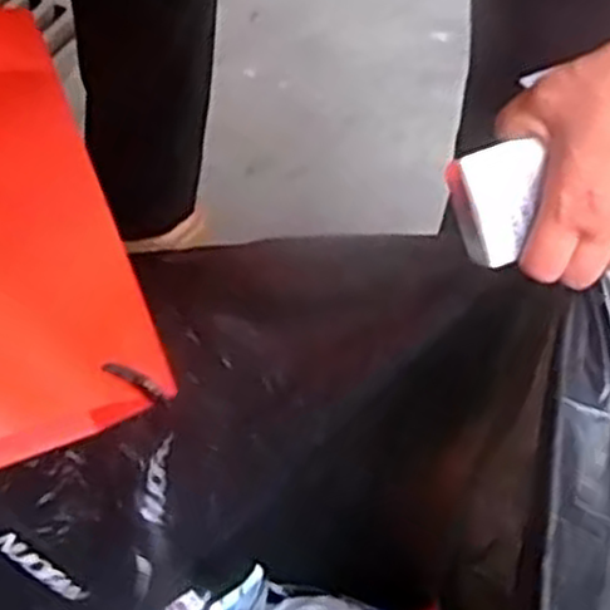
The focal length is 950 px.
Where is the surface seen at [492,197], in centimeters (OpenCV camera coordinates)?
(8.8, -5.0, 45.3)

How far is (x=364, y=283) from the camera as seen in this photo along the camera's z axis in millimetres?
542

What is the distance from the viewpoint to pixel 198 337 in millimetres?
607

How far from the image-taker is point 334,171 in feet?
3.66

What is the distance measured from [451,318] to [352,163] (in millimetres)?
615

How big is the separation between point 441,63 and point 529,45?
715 mm

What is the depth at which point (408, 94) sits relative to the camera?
1165 millimetres

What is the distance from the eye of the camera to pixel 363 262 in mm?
540

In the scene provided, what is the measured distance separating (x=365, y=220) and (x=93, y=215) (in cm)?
57.1

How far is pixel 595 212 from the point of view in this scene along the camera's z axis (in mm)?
425

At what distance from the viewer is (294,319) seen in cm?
57.1

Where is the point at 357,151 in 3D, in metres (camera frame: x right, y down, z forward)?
(0.060, -0.180, 1.125)

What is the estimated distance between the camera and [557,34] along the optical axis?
482 millimetres

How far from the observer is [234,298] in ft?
1.91

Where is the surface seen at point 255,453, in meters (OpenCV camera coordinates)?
(-0.033, 0.097, 0.611)
